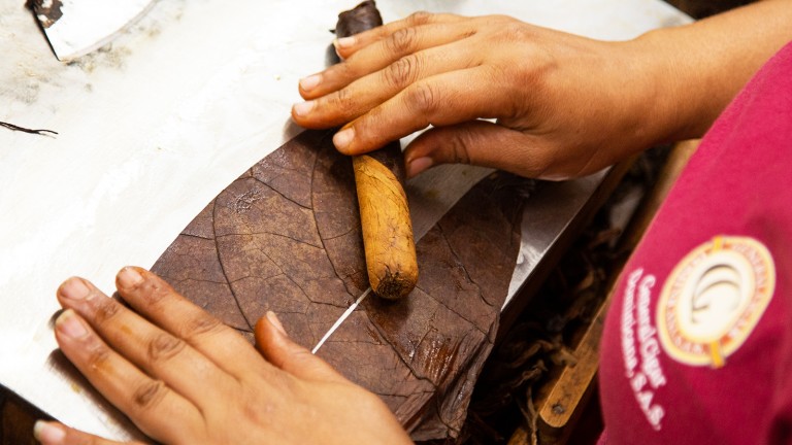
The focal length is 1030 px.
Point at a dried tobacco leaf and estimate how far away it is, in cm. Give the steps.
Position in the image: (326, 273)
Opposite edges: (199, 214), (493, 338)
Size in pixels = √((493 − 199)² + (338 − 214)²) = 319 px
True size ≈ 14.5 cm
Depth = focal length × true size ÷ size in pixels = 1030 × 14.5 ÷ 319 = 46.8 cm
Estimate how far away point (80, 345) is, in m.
0.413
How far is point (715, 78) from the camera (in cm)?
51.2
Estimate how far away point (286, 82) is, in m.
0.532
